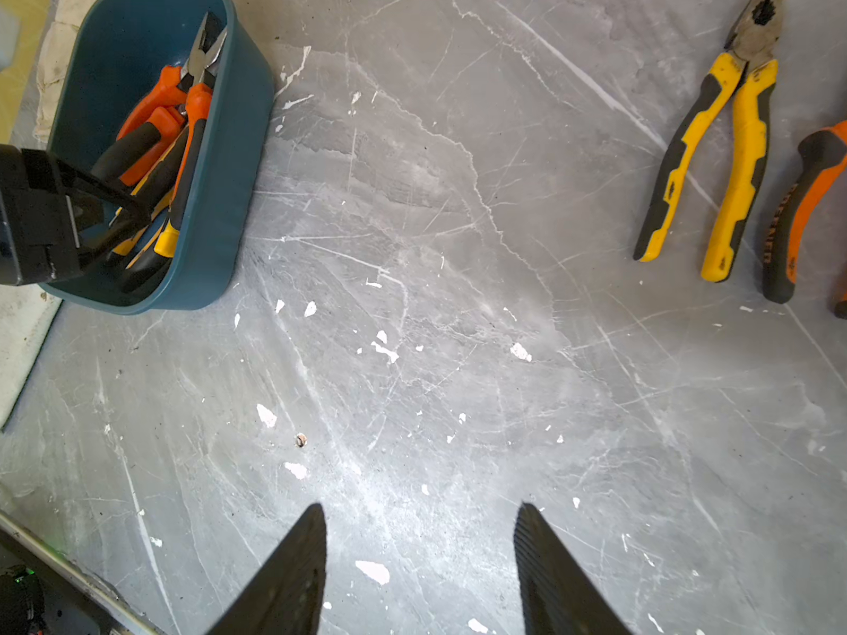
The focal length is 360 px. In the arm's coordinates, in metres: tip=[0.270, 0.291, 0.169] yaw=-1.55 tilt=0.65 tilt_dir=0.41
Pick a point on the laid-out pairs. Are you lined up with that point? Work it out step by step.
Laid-out pairs: pixel (743, 165)
Spot straight below the gripper: (478, 430)
Offset right in the image ≈ 0.159 m
Offset up in the image ≈ 0.153 m
Image right, in the arm's axes = (cos(yaw), sin(yaw)) = (cos(-1.55), sin(-1.55)) = (0.021, -1.000)
Image up, in the arm's axes = (-sin(yaw), cos(yaw)) = (1.000, 0.021)
Move = offset right · image right + offset up · image up = 0.159 · (0.021, -1.000) + 0.153 · (1.000, 0.021) = (0.156, -0.156) m
Goal = tip + move = (0.270, 0.291) + (0.156, -0.156) = (0.426, 0.135) m
Length of the move = √(0.156² + (-0.156)²) = 0.221 m
Lined up (within 0.02 m)? 0.221 ≥ 0.02, so no
